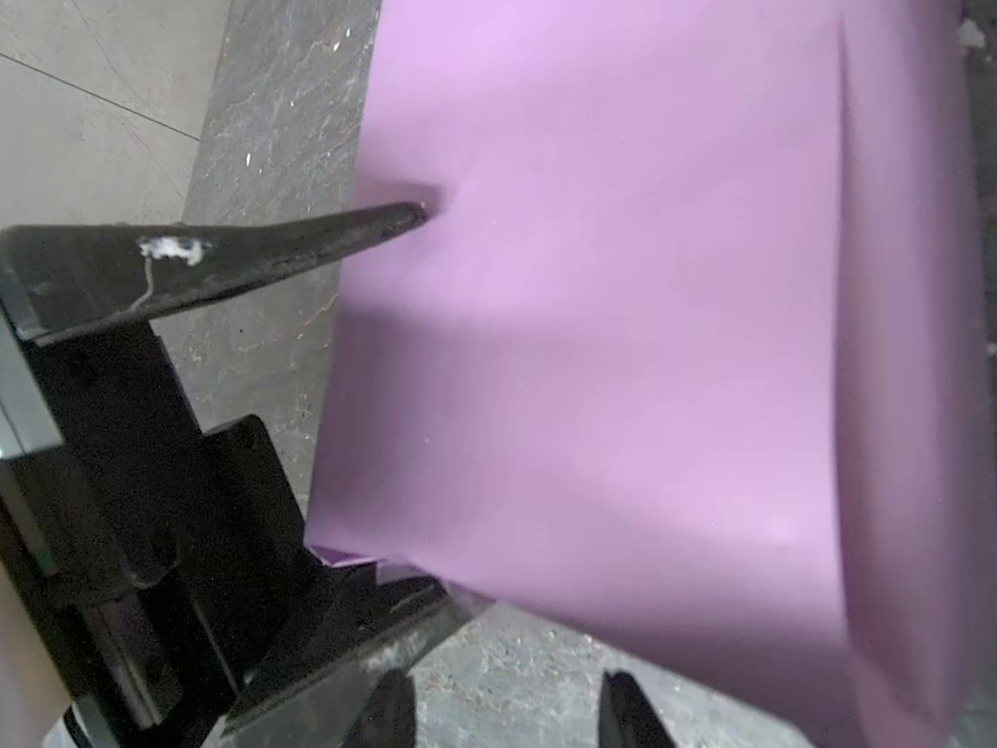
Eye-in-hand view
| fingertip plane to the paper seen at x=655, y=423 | 1.0 centimetres |
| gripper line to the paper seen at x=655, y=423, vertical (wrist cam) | 4.1 centimetres up |
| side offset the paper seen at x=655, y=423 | 2.2 centimetres right |
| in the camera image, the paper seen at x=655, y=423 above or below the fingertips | above |
